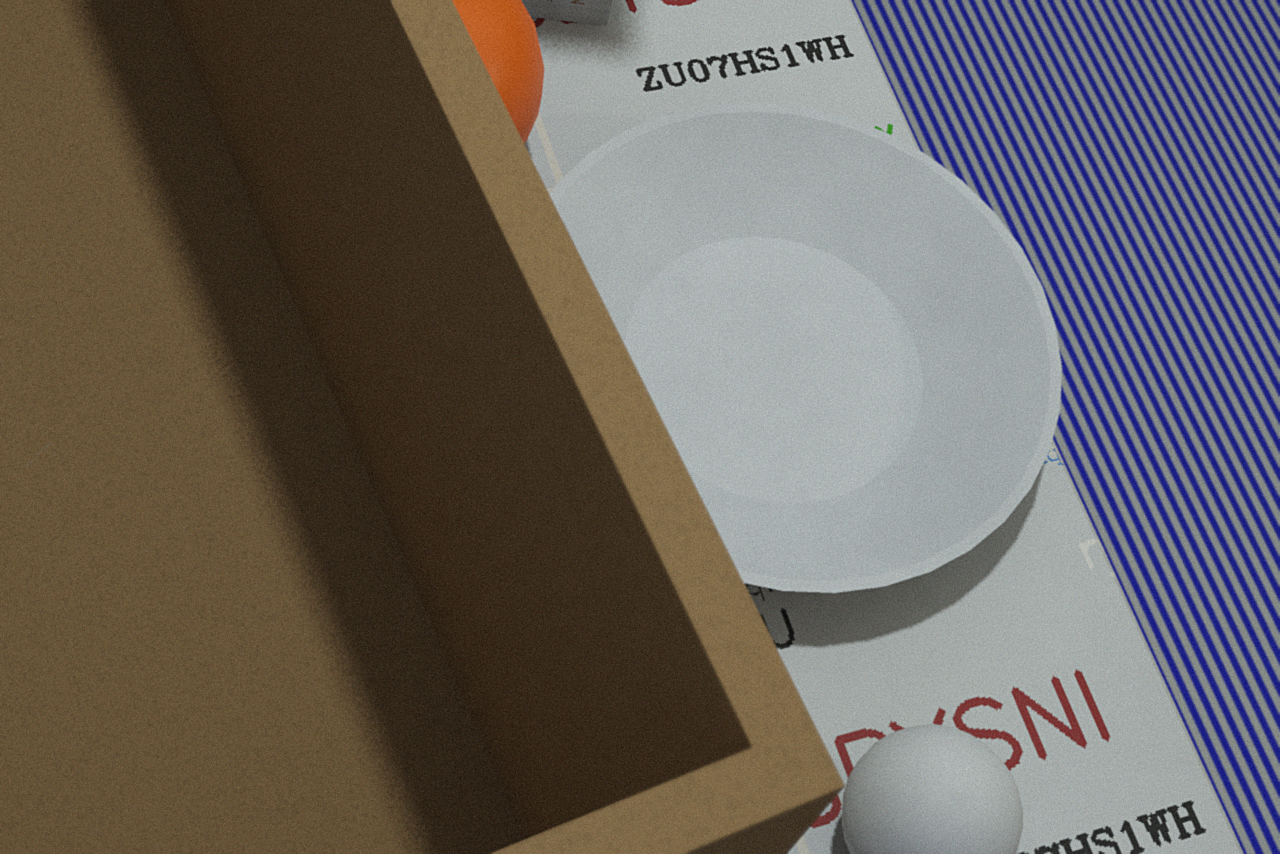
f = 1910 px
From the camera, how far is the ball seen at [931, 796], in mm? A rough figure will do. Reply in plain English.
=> The depth at the ball seen at [931, 796] is 406 millimeters.
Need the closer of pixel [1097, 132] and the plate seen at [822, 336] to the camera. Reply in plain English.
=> Between pixel [1097, 132] and the plate seen at [822, 336], the lens is nearest to the plate seen at [822, 336].
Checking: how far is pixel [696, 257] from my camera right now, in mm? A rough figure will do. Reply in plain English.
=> The distance between the lens and pixel [696, 257] is 502 millimeters.
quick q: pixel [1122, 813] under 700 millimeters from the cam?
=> Yep.
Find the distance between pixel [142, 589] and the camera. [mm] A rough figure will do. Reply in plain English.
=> The picture puts pixel [142, 589] at a depth of 437 millimeters.
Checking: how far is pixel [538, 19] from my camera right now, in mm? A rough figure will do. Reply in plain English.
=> Pixel [538, 19] has a depth from the camera of 536 millimeters.
